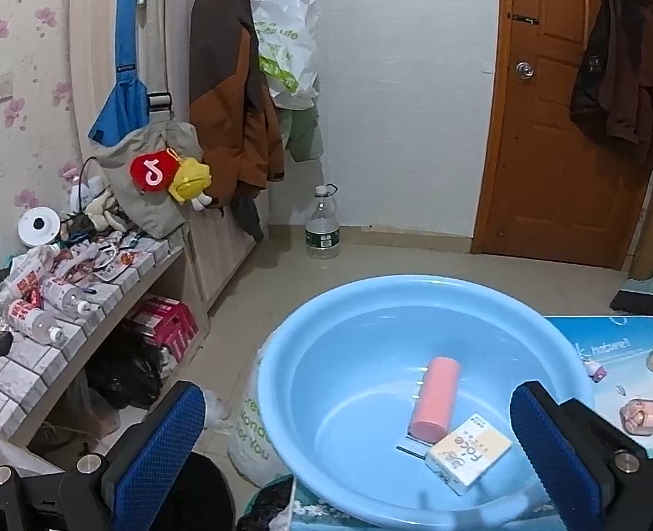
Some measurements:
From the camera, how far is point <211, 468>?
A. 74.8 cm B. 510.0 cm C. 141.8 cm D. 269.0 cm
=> A.
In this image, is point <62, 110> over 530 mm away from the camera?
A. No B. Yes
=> B.
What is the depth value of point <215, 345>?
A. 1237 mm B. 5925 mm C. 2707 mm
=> A.
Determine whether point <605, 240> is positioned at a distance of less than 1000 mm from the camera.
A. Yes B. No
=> B.
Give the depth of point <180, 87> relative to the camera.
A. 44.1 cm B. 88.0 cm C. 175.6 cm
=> B.
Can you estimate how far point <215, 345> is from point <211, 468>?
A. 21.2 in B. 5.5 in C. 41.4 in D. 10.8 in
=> A.
